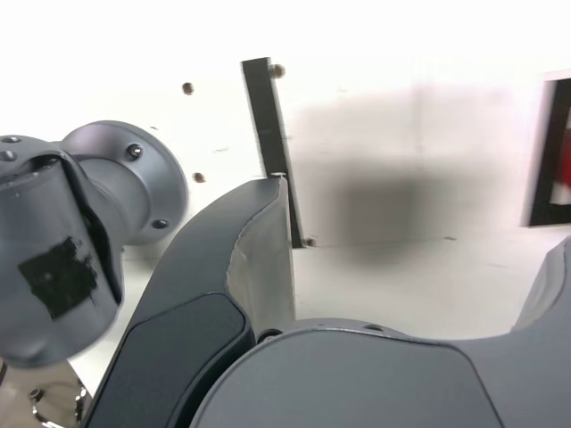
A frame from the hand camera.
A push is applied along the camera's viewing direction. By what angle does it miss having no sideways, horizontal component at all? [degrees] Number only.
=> 29
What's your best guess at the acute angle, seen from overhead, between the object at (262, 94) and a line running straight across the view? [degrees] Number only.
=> 79
